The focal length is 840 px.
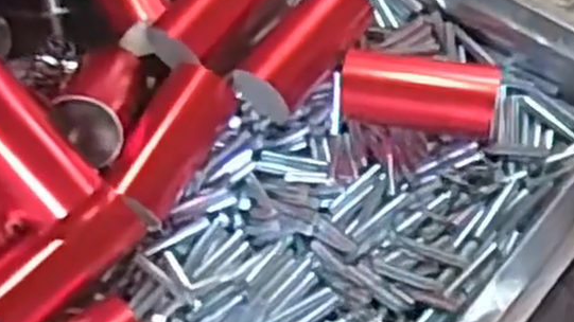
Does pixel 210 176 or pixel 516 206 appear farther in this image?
pixel 210 176

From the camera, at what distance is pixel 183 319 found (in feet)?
1.054

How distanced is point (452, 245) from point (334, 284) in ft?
0.155

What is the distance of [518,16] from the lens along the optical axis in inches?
13.25

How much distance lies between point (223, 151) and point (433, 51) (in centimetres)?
10.0

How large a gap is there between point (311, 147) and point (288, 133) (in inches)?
0.45

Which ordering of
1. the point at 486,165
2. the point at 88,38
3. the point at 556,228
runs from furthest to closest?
the point at 88,38 > the point at 486,165 > the point at 556,228

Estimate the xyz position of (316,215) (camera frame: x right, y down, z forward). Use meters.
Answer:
(0.012, 0.022, 0.333)

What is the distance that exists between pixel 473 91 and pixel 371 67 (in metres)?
0.041

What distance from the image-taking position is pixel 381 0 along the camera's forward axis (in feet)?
1.254

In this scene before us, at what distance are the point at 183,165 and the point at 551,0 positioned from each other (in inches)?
7.24

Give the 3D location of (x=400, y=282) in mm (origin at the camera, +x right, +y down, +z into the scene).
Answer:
(43, 46, 315)

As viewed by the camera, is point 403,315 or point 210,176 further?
point 210,176

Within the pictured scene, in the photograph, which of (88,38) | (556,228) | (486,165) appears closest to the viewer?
(556,228)

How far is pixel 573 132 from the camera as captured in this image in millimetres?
322

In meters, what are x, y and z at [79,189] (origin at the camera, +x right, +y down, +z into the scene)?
(-0.073, 0.010, 0.303)

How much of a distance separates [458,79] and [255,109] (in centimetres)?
8.7

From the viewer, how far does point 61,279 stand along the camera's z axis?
30.1cm

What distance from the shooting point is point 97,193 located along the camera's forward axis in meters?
0.307

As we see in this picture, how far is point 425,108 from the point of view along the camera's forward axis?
32.5 centimetres

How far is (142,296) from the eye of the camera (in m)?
0.330

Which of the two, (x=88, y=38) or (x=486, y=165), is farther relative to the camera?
(x=88, y=38)

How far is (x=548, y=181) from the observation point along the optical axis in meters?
0.316
